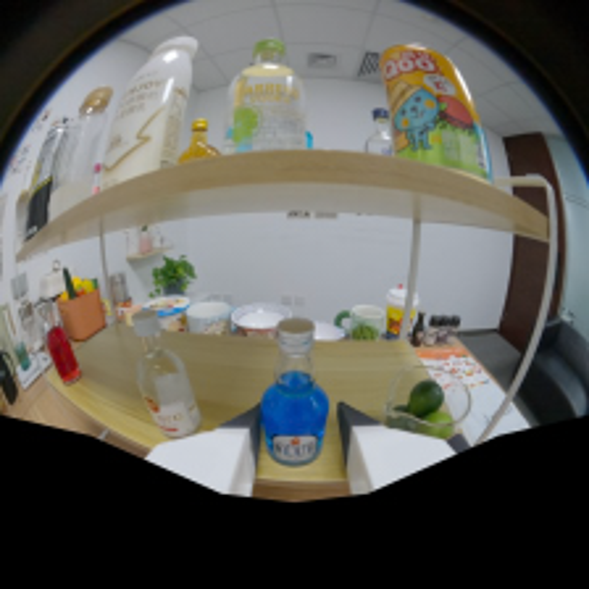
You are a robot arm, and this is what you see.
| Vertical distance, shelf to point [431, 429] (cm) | 4.6 |
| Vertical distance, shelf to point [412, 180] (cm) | 16.4 |
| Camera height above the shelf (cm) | 14.9 |
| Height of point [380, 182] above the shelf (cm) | 16.2 |
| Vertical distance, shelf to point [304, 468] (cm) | 0.0 |
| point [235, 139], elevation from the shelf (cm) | 18.5 |
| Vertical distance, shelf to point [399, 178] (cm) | 16.4 |
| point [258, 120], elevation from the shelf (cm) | 19.2 |
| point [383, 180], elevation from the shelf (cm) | 16.3 |
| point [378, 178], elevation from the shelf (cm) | 16.3 |
